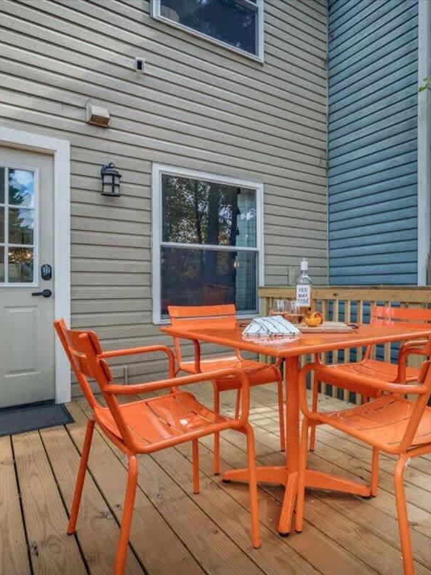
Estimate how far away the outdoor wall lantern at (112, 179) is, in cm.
346.5
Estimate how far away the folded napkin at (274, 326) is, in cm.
168.6
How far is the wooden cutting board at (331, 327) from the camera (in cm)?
184.9
